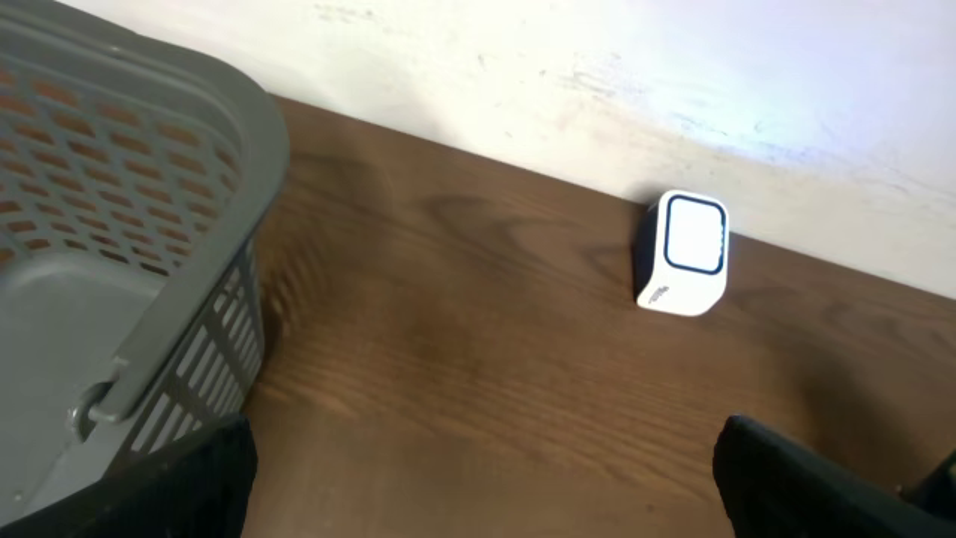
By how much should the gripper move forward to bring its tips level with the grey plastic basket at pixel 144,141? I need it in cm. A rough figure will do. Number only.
25

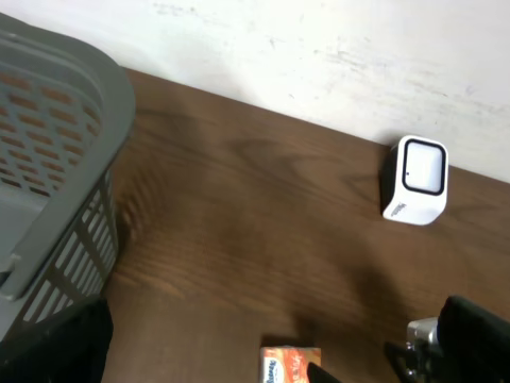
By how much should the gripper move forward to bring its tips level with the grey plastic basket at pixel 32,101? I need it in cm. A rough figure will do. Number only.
25

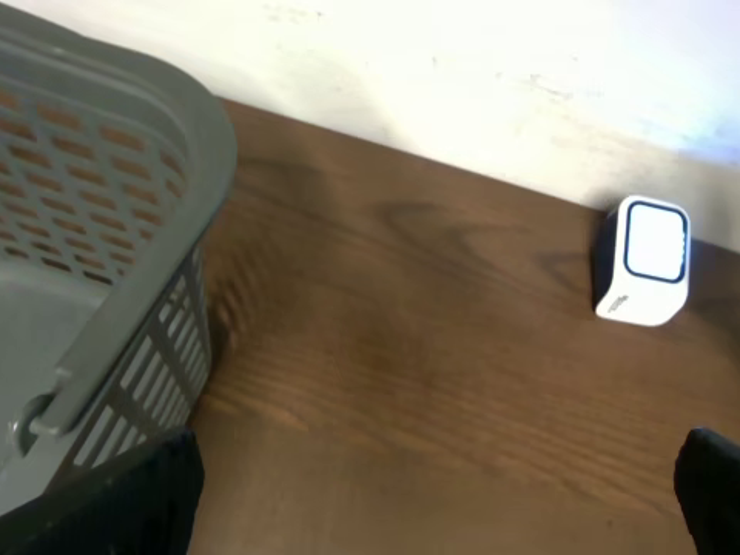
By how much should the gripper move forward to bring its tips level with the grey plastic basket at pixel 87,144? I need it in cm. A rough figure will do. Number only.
24

